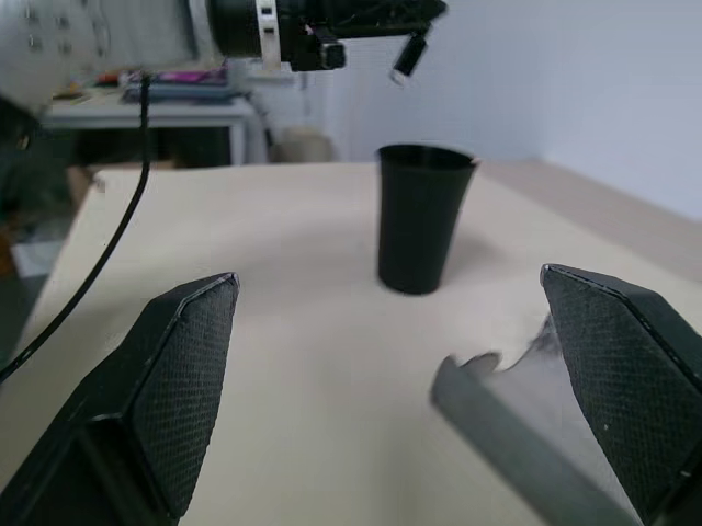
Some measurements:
- farther from camera: the surface at <162, 296> or the surface at <49, 298>? Tell me briefly.
- The surface at <49, 298> is the more distant one.
- Estimate how far from the lens the surface at <171, 442> is. Tell me briefly.
- Around 6.6 centimeters.
- Tell me how far into the scene the surface at <397, 230> sits, measured from the camera. Tell me briefly.
- The camera is 34.6 centimeters from the surface at <397, 230>.
- Distance of the surface at <148, 391> from camera < 4 centimeters?
- No
- Next: the surface at <558, 289> or the surface at <645, 309>, which is closer to the camera? Tell me briefly.
- The surface at <645, 309> sits closer.
- Now find how far the surface at <558, 289> is from the surface at <49, 298>. Tell me briefly.
- Somewhere around 35.2 centimeters.
- Could you work out the distance between the surface at <397, 230> and the surface at <645, 309>? Tell me briefly.
- That's roughly 27.7 centimeters.
